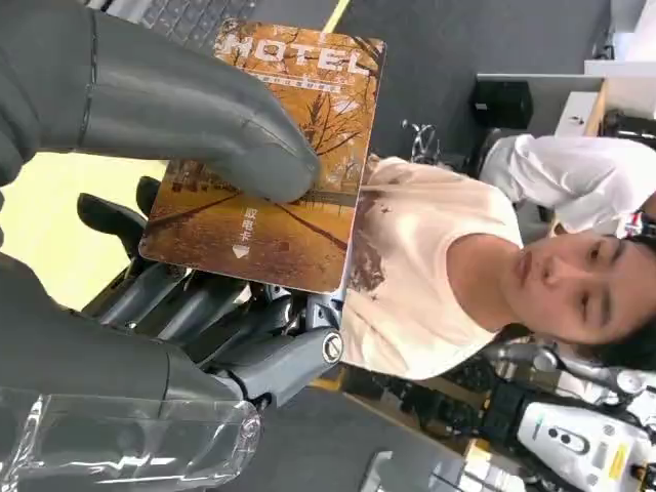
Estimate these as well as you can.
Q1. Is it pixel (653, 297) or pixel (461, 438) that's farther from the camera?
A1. pixel (461, 438)

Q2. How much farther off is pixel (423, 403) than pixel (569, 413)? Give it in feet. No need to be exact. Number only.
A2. 1

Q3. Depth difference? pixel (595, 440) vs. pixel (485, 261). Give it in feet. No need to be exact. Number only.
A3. 3

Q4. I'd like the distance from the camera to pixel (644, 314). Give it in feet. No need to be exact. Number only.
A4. 2

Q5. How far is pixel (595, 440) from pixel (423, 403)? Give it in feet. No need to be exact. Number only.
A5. 2

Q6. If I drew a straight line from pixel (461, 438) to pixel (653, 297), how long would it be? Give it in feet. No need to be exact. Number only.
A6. 5

